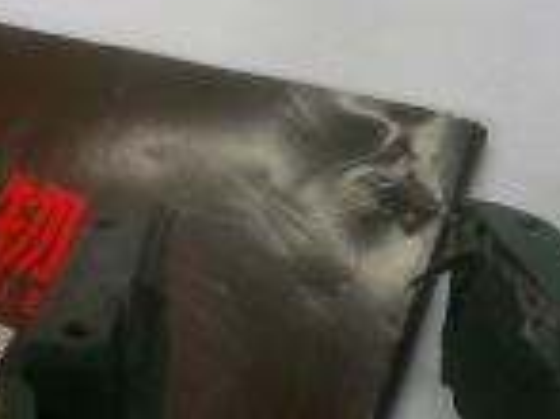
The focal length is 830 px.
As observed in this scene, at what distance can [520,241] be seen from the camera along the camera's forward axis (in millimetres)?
85

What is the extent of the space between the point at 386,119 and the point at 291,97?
0.057ft

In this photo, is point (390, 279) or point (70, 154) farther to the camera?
point (70, 154)

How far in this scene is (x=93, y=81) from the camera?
0.155 meters

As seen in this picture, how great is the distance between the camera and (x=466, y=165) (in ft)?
0.427

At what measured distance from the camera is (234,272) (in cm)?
13.3

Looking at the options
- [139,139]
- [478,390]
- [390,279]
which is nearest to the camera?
[478,390]

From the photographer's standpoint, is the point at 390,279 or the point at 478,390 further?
the point at 390,279

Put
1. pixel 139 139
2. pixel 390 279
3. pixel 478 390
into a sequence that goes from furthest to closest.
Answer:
pixel 139 139 → pixel 390 279 → pixel 478 390

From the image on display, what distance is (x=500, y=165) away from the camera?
0.132 meters

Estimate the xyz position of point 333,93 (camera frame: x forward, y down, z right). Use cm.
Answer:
(14.2, -2.0, 0.9)

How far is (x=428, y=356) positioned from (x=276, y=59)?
0.198ft

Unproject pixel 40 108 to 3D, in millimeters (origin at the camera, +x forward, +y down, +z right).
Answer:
(156, -19, -46)

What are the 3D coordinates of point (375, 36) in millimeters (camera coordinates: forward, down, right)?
(147, -31, 17)

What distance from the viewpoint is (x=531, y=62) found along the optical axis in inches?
5.40

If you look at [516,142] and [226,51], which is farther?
[226,51]

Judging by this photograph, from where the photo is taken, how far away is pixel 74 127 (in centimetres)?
15.2

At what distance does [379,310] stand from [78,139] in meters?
0.065

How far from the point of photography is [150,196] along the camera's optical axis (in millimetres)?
143

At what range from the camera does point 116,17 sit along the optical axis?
0.166m
